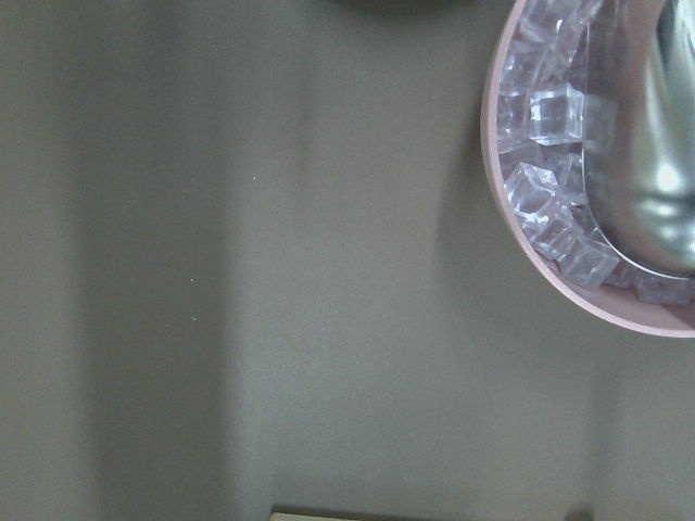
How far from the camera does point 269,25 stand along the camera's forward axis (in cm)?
28.5

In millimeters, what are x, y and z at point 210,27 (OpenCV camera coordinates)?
(-79, -131, 285)

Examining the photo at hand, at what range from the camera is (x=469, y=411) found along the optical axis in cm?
33.8

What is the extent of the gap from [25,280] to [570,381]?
14.04 inches

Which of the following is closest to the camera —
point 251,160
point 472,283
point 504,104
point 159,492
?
point 504,104

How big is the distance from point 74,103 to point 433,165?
214mm

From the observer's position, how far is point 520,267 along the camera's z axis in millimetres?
319

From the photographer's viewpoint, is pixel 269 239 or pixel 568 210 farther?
pixel 269 239

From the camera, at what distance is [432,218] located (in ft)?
1.019

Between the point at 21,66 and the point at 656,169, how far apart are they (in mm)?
335

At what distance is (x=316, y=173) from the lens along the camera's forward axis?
303 millimetres

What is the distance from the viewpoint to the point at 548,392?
1.107 ft

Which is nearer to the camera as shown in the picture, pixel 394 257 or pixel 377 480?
pixel 394 257

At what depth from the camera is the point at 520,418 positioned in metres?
0.341

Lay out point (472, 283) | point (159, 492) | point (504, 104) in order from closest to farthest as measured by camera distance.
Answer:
point (504, 104) < point (472, 283) < point (159, 492)

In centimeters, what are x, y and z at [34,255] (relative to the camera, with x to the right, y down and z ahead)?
(-19.3, -0.2, 30.7)

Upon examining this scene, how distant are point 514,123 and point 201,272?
0.200 metres

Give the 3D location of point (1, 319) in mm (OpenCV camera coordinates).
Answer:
(-218, 38, 315)

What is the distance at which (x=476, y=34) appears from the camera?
290mm

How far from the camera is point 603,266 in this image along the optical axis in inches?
9.53

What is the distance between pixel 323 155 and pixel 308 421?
17.5cm

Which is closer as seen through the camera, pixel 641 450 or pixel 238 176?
pixel 238 176

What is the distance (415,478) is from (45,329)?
0.862 ft
